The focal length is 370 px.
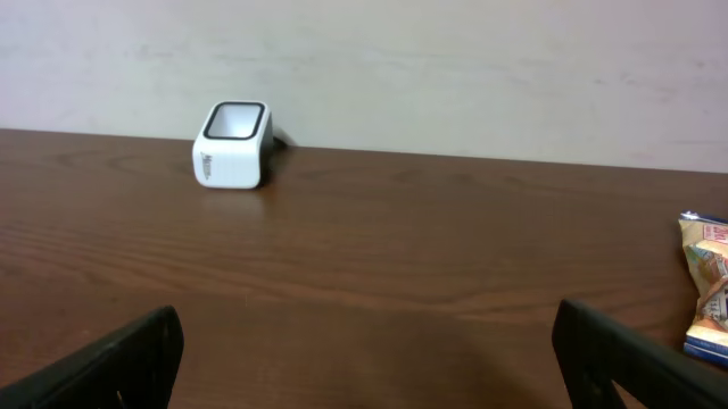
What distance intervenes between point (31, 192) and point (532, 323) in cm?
60.7

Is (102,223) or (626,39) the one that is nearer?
(102,223)

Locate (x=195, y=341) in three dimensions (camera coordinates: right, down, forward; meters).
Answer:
(-0.131, 0.110, 0.290)

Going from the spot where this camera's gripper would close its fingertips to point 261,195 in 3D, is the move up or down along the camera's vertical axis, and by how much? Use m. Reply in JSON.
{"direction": "up", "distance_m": 0.044}

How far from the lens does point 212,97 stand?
586mm

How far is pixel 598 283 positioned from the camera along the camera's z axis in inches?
14.06

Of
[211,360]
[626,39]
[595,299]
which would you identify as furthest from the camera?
[626,39]

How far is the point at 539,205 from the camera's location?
0.483 meters

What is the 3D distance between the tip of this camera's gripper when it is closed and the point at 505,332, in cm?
25.2

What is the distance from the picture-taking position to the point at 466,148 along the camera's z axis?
1.973ft

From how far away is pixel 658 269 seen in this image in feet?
1.234

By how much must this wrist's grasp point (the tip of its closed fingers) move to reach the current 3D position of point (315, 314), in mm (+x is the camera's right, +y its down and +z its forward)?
(-38, 61, 222)

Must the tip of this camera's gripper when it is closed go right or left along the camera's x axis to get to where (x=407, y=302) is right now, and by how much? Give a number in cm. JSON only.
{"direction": "right", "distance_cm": 4.2}

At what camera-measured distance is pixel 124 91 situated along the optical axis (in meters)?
0.591

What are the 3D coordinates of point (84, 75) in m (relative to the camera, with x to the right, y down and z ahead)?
(-0.440, -0.203, 0.583)

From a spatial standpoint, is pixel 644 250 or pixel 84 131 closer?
pixel 644 250

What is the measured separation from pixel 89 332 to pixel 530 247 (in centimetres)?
42.4

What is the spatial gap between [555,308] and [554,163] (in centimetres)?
34.2

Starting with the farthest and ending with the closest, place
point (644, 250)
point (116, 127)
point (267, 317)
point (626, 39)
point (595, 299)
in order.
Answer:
1. point (116, 127)
2. point (626, 39)
3. point (644, 250)
4. point (595, 299)
5. point (267, 317)

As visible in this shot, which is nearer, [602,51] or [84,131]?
[602,51]

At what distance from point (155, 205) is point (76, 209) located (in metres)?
0.089

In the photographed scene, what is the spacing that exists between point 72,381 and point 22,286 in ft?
1.239

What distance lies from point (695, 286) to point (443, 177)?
0.986 feet

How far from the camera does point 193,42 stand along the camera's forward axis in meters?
0.545

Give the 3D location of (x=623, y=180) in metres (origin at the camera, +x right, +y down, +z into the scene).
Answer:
(0.396, -0.034, 0.551)

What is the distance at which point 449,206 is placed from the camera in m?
0.475

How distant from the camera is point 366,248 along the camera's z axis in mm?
396
